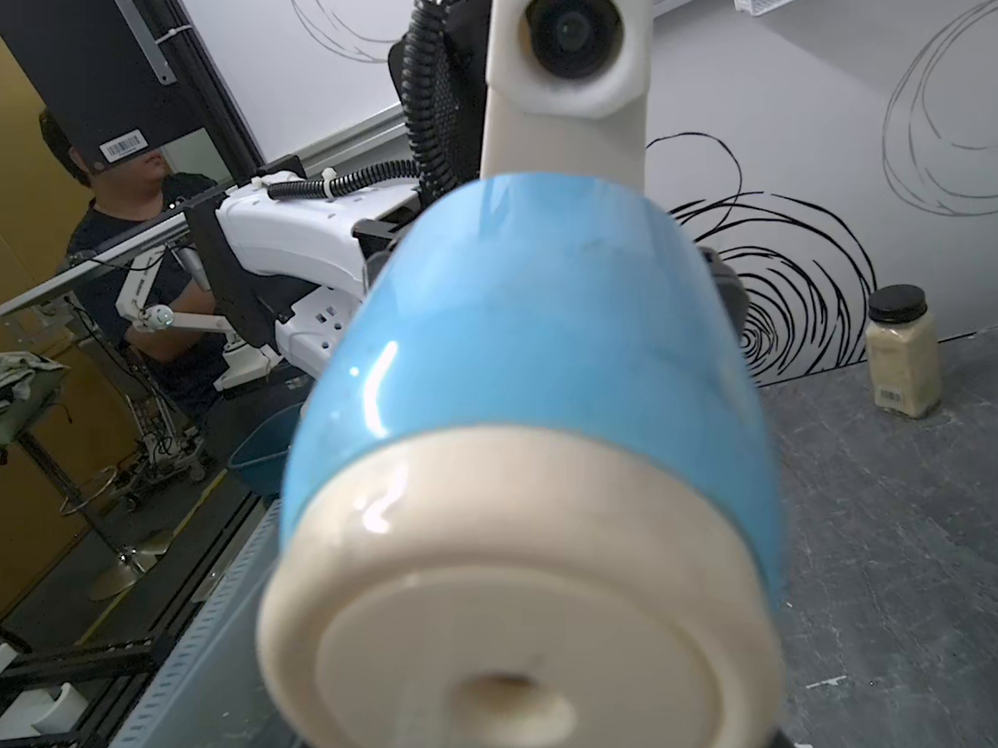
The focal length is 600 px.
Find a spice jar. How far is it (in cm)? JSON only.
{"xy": [900, 323], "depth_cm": 50.4}
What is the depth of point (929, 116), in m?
0.579
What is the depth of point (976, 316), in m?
0.658
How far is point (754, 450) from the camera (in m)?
0.060
